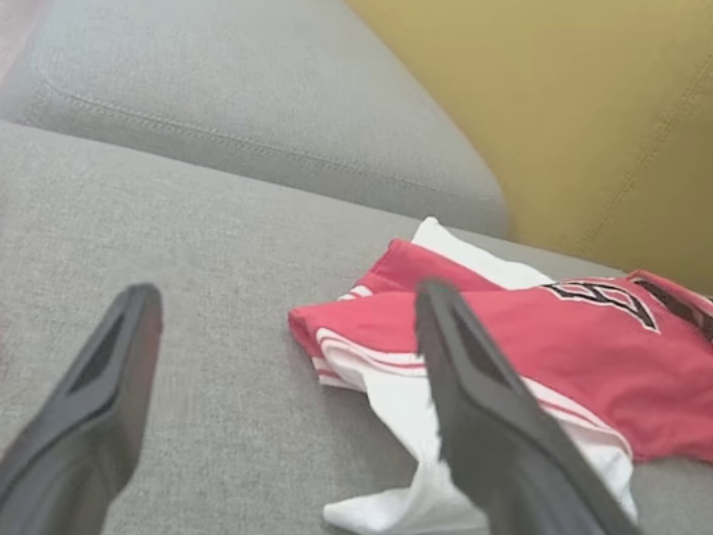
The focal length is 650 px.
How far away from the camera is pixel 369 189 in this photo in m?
0.669

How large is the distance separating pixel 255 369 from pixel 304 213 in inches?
6.92

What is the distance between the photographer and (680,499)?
329 mm

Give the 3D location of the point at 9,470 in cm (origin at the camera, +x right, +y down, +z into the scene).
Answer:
(-3.8, 2.2, 6.8)

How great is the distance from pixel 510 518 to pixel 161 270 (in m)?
0.268

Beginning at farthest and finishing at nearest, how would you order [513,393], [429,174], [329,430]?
1. [429,174]
2. [329,430]
3. [513,393]

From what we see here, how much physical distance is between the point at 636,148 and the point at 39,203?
60.0 cm

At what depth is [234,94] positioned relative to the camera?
0.639 metres

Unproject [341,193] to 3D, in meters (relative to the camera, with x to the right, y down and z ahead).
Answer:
(-0.016, -0.076, 0.662)

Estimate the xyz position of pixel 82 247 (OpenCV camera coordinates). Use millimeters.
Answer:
(-134, -10, 307)

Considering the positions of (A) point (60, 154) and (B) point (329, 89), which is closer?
(A) point (60, 154)

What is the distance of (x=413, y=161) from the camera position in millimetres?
707

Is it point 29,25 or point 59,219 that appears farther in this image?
point 29,25

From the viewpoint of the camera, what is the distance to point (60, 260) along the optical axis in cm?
29.2

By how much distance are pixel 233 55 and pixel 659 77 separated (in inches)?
17.42

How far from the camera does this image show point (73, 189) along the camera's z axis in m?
0.352

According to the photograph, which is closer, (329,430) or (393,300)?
(329,430)

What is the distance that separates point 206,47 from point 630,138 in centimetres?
46.1

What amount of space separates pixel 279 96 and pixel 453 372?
0.625 metres

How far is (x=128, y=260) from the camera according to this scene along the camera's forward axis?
31.1 cm

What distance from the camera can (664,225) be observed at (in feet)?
2.417

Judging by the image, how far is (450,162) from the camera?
29.41 inches

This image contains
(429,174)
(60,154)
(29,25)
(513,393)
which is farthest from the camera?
(29,25)
